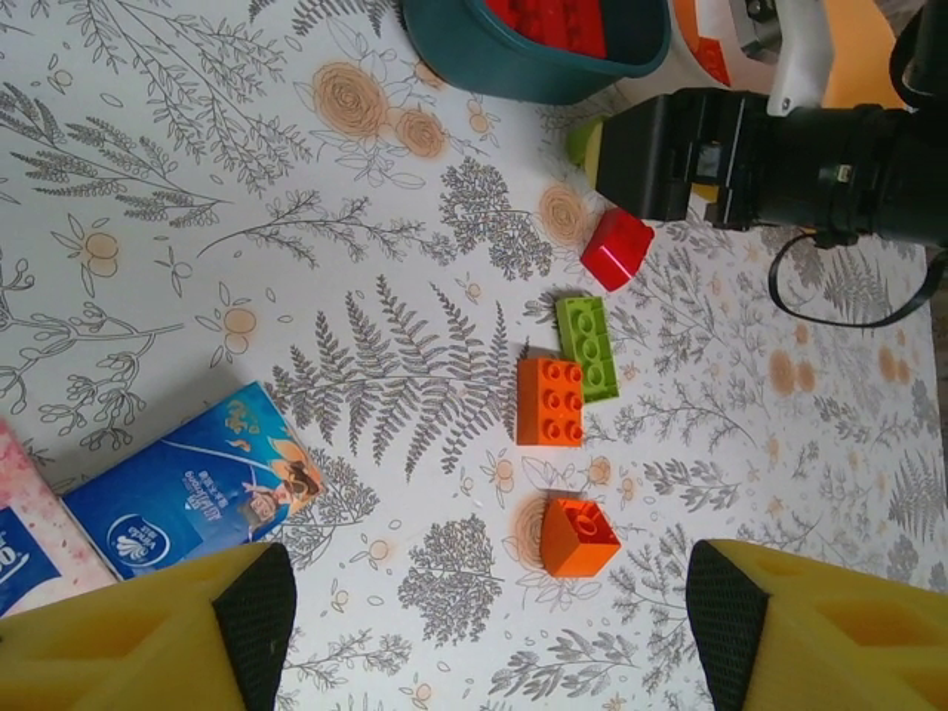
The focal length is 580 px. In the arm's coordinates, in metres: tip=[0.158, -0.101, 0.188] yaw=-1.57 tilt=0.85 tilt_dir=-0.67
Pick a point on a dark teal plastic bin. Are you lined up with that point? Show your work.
Dark teal plastic bin: pixel (462, 40)
Going straight down, the gripper lands at: (255, 509)
Offset right in the image ≈ 0.083 m
Offset up in the image ≈ 0.226 m
Image right, in the arm's axes = (cos(yaw), sin(yaw)) = (cos(-1.57), sin(-1.57)) = (0.001, -1.000)
Image up, in the arm's axes = (-sin(yaw), cos(yaw)) = (1.000, 0.001)
Move = offset right · image right + offset up · image up = 0.083 · (0.001, -1.000) + 0.226 · (1.000, 0.001) = (0.226, -0.083) m
New position = tip + move = (0.158, -0.101) + (0.226, -0.083) = (0.384, -0.184) m
Distance to move = √(0.226² + (-0.083)²) = 0.241 m
Lined up (within 0.02 m)? 0.241 ≥ 0.02, so no
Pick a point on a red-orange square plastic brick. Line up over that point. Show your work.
Red-orange square plastic brick: pixel (548, 384)
Going straight down, the gripper lands at: (255, 509)
Offset right in the image ≈ 0.153 m
Offset up in the image ≈ 0.058 m
Image right, in the arm's axes = (cos(yaw), sin(yaw)) = (cos(-1.57), sin(-1.57)) = (0.001, -1.000)
Image up, in the arm's axes = (-sin(yaw), cos(yaw)) = (1.000, 0.001)
Move = offset right · image right + offset up · image up = 0.153 · (0.001, -1.000) + 0.058 · (1.000, 0.001) = (0.058, -0.153) m
New position = tip + move = (0.158, -0.101) + (0.058, -0.153) = (0.216, -0.254) m
Distance to move = √(0.058² + (-0.153)²) = 0.164 m
Lined up before the move (within 0.02 m)? 0.164 ≥ 0.02, so no
